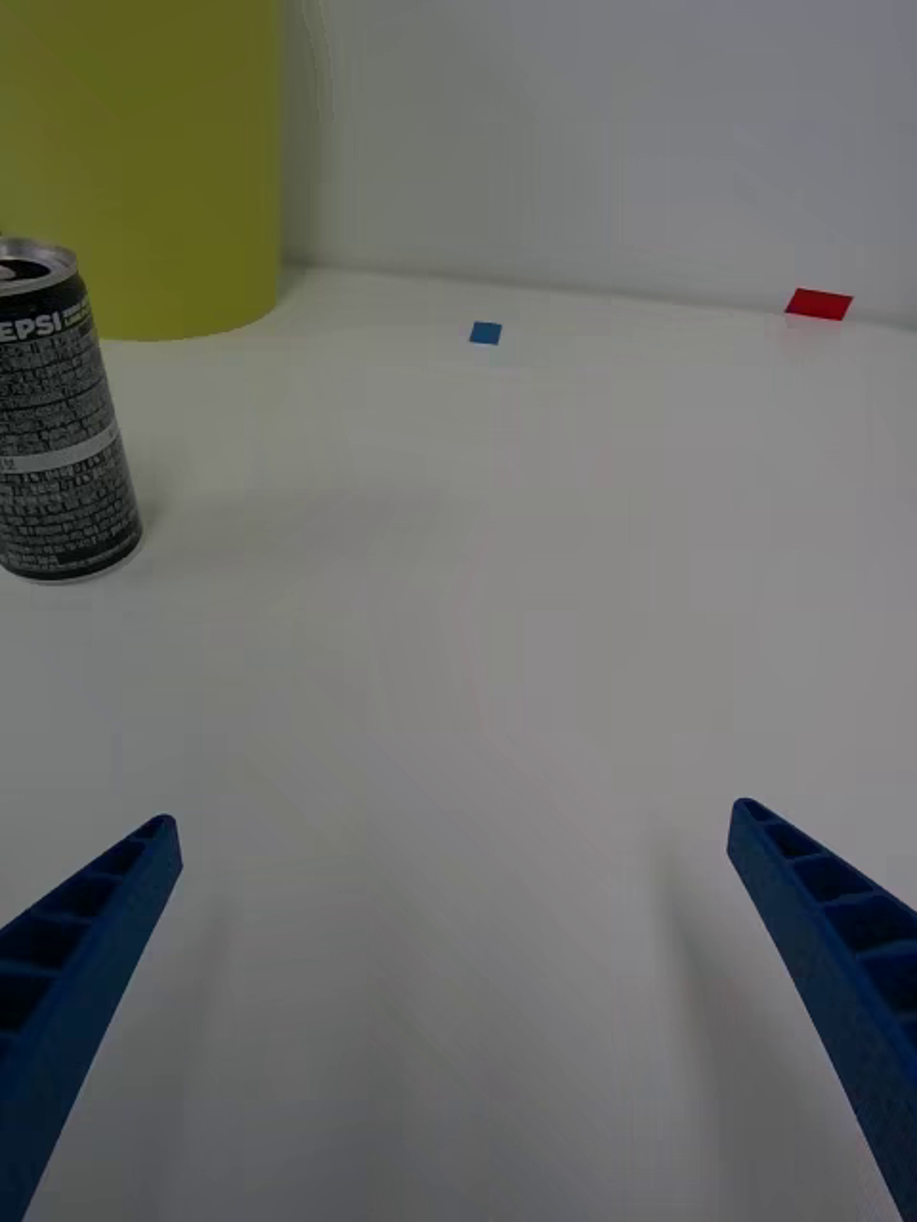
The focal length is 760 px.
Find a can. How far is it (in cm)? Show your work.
Location: (65, 482)
Edge pixels: (70, 252), (70, 579)
Size in the image = 579 − 252 = 327 px
Real size ≈ 10.8 cm
Depth = focal length × real size ÷ size in the image = 760 × 10.8 ÷ 327 = 25.1 cm
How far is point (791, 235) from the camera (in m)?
0.541
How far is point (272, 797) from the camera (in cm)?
20.5
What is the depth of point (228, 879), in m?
0.185
